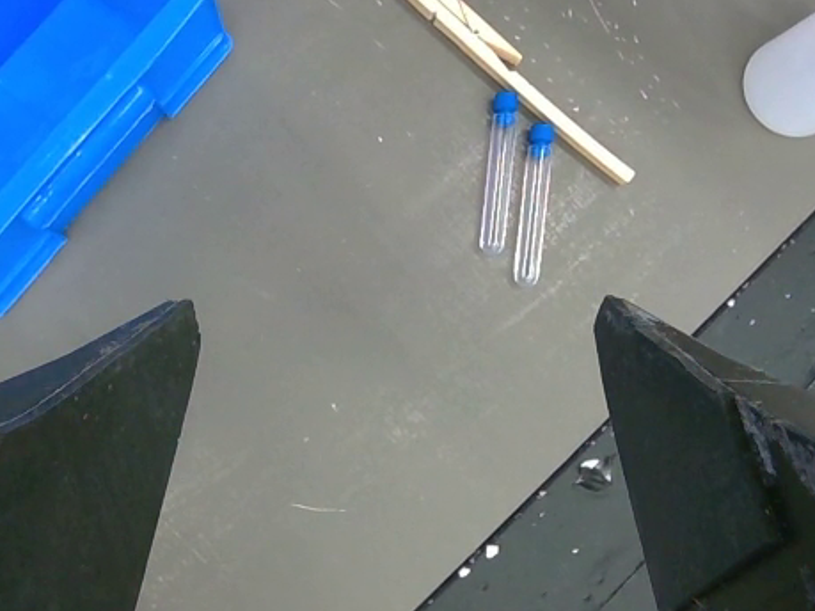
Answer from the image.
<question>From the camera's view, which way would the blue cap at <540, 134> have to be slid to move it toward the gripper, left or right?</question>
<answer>left</answer>
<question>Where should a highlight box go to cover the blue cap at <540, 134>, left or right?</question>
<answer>right</answer>
